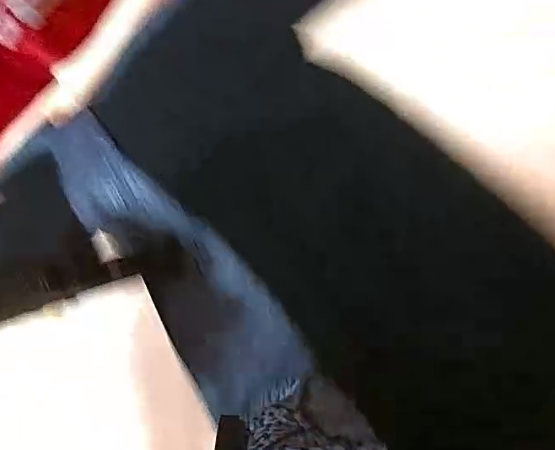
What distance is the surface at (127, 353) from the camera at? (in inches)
14.4 in from the camera.
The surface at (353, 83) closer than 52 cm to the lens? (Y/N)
Y
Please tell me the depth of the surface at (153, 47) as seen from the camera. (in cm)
Depth: 42.1 cm.
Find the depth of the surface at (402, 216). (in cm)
24.2 cm, roughly.
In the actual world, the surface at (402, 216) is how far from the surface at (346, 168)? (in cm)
About 4.3 cm apart.
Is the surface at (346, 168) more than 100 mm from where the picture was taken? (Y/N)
Y
